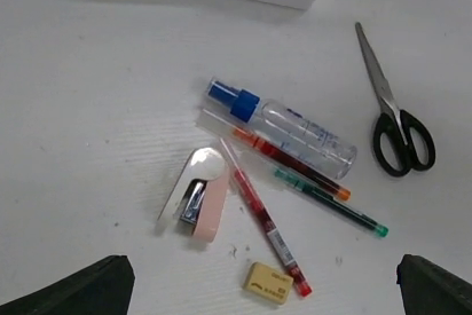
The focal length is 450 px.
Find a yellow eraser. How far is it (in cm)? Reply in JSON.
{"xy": [268, 283], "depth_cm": 33.9}
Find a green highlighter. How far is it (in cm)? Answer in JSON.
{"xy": [308, 189], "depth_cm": 37.2}
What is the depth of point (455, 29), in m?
0.481
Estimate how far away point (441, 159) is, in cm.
43.6
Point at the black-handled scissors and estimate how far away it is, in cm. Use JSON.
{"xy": [395, 123], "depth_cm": 41.6}
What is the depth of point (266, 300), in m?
0.346
